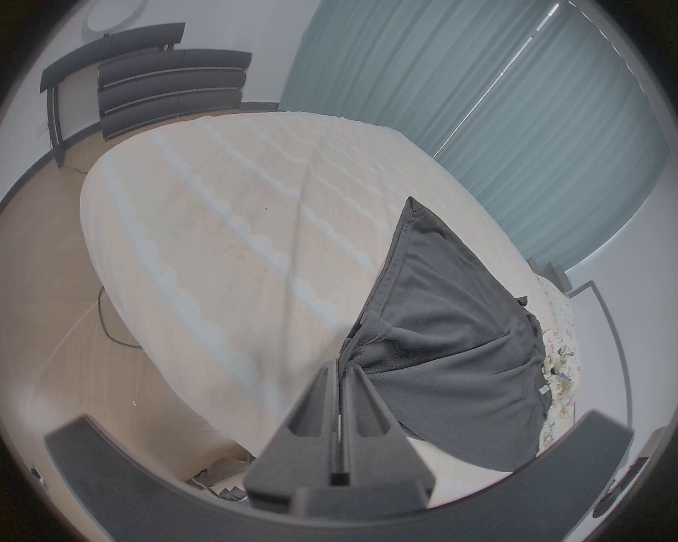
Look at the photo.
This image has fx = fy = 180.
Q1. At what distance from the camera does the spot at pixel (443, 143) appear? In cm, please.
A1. 113

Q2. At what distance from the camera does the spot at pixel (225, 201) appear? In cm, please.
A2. 16

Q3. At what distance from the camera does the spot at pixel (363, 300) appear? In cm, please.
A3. 17

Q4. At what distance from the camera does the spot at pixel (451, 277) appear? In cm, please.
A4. 26

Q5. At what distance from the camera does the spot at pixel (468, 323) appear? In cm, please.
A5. 22

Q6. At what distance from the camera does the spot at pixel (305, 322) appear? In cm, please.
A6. 14

